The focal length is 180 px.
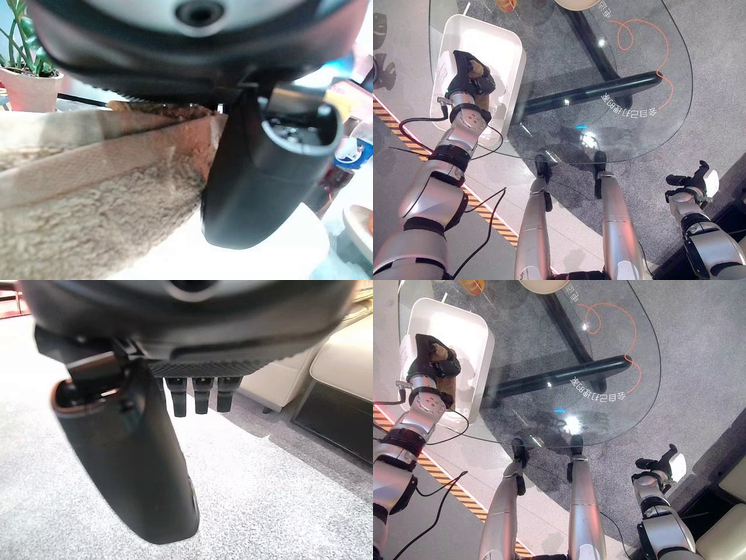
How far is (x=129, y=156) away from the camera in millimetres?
70

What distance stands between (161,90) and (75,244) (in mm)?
63

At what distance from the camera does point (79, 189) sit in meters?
0.065

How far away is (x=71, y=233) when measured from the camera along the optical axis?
0.062 meters

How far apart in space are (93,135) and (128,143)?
1.3 centimetres

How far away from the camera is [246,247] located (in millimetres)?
74

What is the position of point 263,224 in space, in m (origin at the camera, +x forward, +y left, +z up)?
(0.064, -0.025, -0.028)

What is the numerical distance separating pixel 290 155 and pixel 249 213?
27 mm

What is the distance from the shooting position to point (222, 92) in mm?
68

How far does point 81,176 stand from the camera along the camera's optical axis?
0.064 meters

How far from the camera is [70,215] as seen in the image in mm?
63

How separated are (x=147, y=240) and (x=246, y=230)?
0.135 feet

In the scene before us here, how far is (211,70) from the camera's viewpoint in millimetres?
56

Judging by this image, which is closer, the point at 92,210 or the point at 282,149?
the point at 282,149

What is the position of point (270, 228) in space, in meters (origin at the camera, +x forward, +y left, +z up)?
(0.065, -0.028, -0.029)

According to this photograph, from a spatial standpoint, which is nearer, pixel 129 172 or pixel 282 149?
pixel 282 149

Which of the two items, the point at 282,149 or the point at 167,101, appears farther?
the point at 167,101

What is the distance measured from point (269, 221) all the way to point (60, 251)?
7.2 centimetres

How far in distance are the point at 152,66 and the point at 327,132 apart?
0.054 m

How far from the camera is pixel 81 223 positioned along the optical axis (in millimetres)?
64

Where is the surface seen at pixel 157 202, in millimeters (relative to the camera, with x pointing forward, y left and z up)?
(76, 16, -24)
